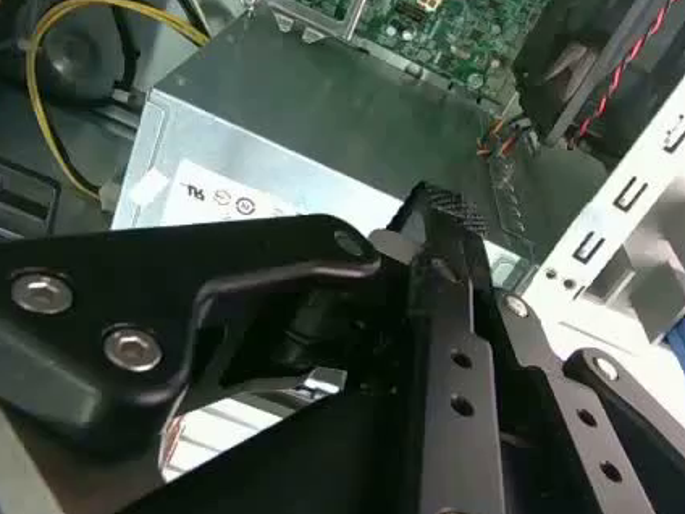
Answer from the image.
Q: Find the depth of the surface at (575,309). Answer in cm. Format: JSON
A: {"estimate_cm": 42.0}
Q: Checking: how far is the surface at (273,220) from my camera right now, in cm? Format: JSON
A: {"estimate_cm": 11.1}
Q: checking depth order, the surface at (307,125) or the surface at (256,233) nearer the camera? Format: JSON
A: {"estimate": "surface at (256,233)"}
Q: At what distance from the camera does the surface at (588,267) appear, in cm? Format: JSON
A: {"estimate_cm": 20.6}
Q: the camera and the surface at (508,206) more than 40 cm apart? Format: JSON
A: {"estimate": false}
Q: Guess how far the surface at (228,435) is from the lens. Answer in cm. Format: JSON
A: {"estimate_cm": 52.3}
